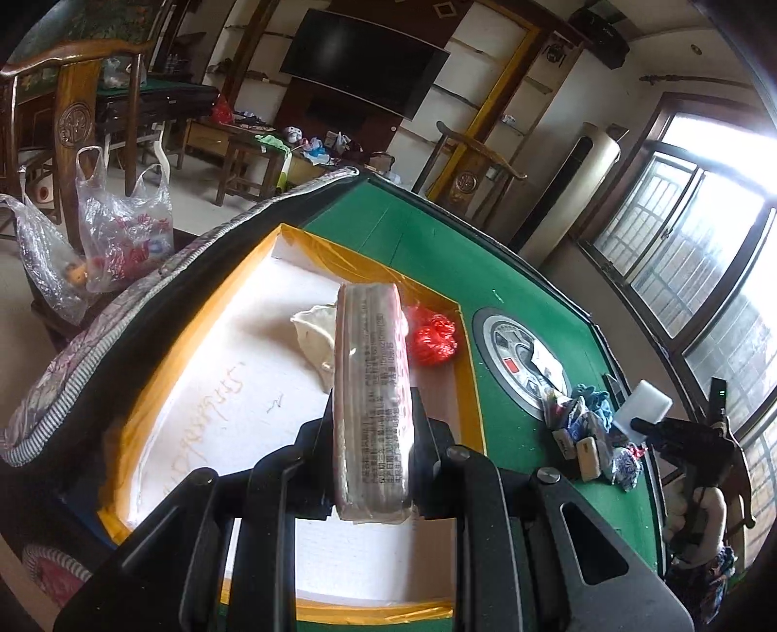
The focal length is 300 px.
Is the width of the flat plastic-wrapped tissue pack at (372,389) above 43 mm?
no

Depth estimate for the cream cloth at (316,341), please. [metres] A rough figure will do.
0.24 m

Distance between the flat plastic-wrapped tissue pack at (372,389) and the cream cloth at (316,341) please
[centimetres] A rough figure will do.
15 cm

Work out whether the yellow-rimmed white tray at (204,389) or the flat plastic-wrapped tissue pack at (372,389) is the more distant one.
the yellow-rimmed white tray

